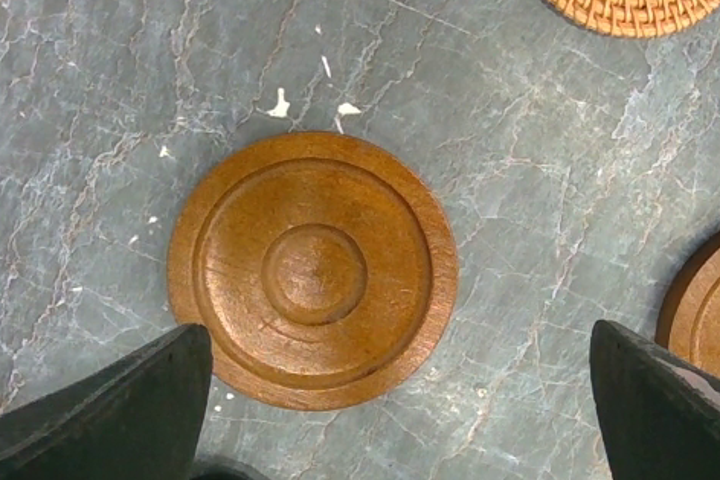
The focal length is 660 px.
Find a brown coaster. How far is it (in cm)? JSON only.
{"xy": [311, 265], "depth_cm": 25.5}
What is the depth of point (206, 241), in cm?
24.4
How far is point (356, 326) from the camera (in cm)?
26.0
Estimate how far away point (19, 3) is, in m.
0.23
